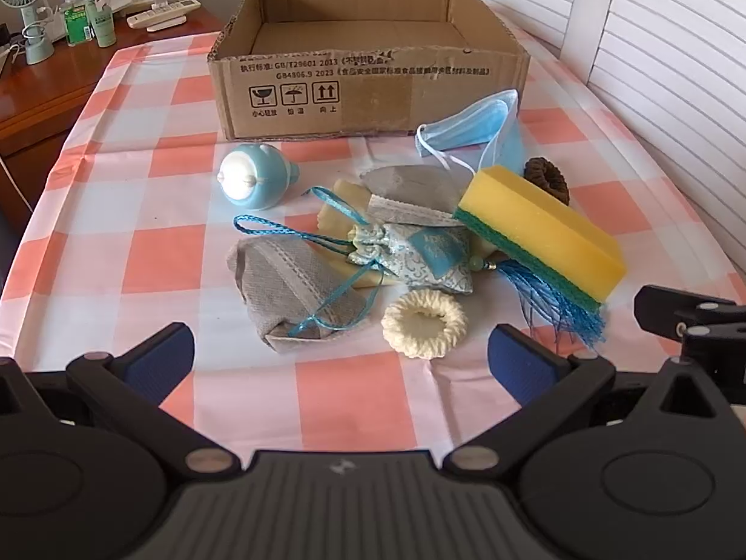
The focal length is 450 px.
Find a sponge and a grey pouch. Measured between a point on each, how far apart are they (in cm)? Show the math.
Sponge: pixel (503, 208), depth: about 23.0 cm
Grey pouch: pixel (284, 282), depth: about 24.3 cm
Gap across the image: about 12.4 cm
Depth gap = 24.3 - 23.0 = 1.3 cm
Distance = sqrt(gap across the image^2 + depth gap^2) = sqrt(12.4^2 + 1.3^2) = 12.5 cm
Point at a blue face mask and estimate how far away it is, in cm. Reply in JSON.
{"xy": [490, 120], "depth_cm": 33.3}
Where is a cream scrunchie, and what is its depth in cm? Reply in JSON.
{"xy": [429, 337], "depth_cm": 23.2}
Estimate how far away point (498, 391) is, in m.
0.219
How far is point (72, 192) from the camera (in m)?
0.323
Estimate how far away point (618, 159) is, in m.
0.356
